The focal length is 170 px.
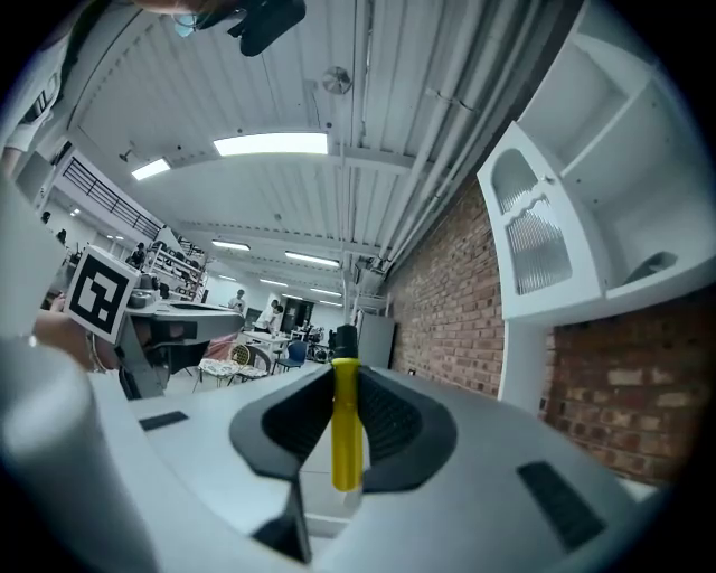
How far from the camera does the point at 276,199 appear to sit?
2398 millimetres

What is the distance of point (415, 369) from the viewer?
5.236ft

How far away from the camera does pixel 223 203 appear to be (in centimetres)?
249.3

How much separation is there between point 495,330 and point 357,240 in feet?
9.28

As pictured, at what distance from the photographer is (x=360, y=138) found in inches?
54.98

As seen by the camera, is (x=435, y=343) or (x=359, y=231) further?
(x=359, y=231)

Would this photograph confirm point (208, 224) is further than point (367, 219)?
Yes

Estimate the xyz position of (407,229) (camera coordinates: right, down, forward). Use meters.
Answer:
(0.698, -0.702, 2.027)

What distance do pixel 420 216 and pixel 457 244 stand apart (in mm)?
721

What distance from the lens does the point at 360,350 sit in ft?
7.68

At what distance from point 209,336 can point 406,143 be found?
203.6cm

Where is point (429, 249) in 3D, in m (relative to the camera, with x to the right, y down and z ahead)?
(0.912, -0.436, 1.897)

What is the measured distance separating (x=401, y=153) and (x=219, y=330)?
2.06m

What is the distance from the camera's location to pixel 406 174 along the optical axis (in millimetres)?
1509

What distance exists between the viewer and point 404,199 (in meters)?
1.62

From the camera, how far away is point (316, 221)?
2.84 meters
